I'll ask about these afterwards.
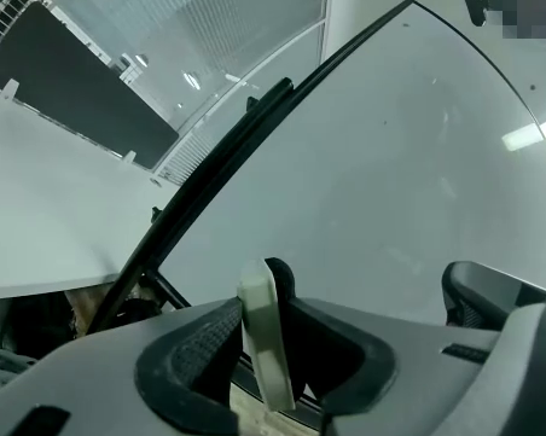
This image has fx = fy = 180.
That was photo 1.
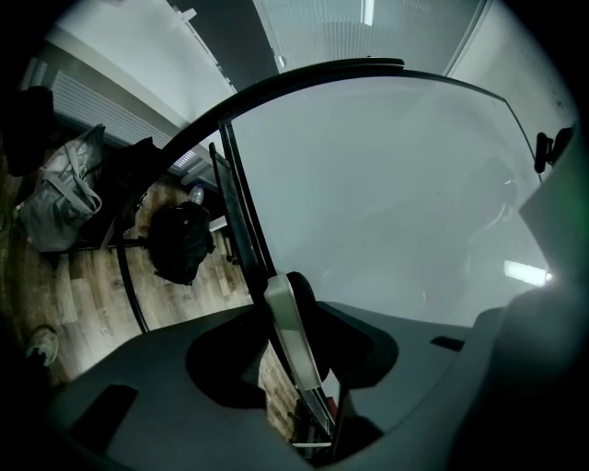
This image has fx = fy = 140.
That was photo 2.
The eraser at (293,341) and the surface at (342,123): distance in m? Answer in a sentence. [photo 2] The 3D distance between the eraser at (293,341) and the surface at (342,123) comes to 0.213 metres.
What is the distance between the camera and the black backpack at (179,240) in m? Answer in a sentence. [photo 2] The camera sees the black backpack at (179,240) at a depth of 0.531 metres.
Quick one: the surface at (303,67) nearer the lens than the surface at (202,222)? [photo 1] No.
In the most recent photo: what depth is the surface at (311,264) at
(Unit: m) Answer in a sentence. The surface at (311,264) appears at a camera distance of 0.131 metres.
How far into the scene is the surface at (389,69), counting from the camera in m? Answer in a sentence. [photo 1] Seen from the camera, the surface at (389,69) lies at a depth of 0.208 metres.
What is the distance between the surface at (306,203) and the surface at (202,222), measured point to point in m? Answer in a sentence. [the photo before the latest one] The 3D distance between the surface at (306,203) and the surface at (202,222) comes to 0.119 metres.
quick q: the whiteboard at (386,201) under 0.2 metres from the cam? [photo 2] Yes.
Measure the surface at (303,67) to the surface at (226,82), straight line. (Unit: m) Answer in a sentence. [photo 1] Going straight from the surface at (303,67) to the surface at (226,82) covers 0.656 metres.
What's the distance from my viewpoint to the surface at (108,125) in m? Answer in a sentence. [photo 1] The distance from the camera to the surface at (108,125) comes out to 0.457 metres.
